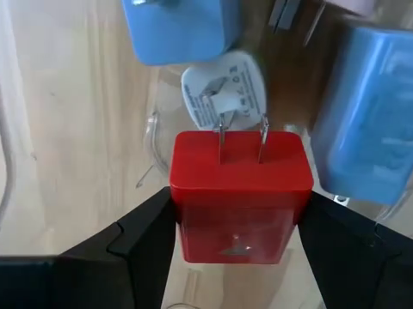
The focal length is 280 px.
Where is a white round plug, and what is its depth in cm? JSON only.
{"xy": [225, 84], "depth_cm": 10.3}
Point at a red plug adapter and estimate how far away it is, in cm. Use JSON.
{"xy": [241, 206], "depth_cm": 9.2}
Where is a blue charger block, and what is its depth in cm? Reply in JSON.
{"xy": [385, 112], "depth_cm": 8.9}
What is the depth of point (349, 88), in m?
0.09
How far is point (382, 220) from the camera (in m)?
0.17
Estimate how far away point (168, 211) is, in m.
0.09
